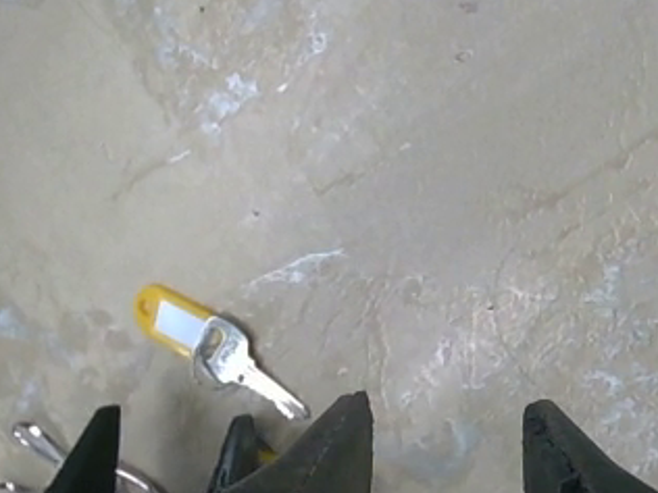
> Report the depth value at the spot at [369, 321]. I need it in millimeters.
about 291 mm
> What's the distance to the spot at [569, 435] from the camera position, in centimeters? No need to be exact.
about 12 cm
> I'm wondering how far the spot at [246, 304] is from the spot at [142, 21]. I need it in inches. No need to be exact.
about 4 in
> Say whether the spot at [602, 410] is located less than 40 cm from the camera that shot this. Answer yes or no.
yes
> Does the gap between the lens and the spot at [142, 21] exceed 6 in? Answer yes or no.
yes
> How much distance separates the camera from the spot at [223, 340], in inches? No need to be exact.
about 13 in
